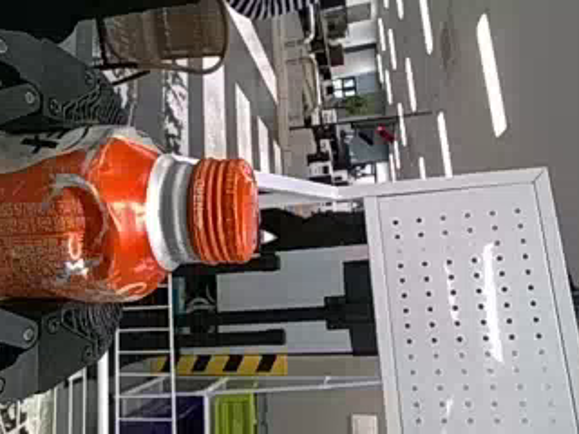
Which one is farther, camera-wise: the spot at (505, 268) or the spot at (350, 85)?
the spot at (350, 85)

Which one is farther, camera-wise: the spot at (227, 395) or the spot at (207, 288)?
the spot at (207, 288)

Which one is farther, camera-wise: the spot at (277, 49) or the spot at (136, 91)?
the spot at (277, 49)

